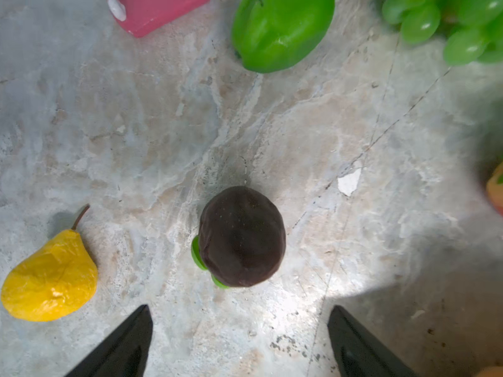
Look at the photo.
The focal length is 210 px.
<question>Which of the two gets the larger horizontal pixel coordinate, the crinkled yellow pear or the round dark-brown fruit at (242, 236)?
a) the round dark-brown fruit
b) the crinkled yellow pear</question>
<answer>a</answer>
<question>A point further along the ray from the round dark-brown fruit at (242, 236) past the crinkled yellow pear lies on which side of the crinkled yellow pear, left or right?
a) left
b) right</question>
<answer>a</answer>
